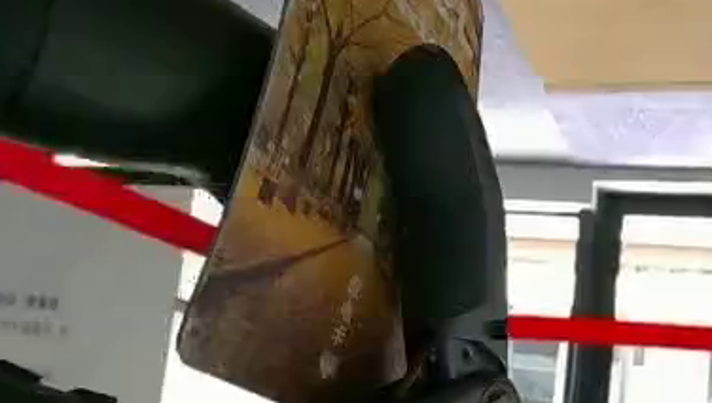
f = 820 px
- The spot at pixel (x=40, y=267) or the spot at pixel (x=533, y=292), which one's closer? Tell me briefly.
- The nearer one is the spot at pixel (x=40, y=267).
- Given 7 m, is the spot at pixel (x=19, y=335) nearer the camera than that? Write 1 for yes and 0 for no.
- 1
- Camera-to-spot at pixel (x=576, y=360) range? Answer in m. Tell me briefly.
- Estimated at 3.31 m.
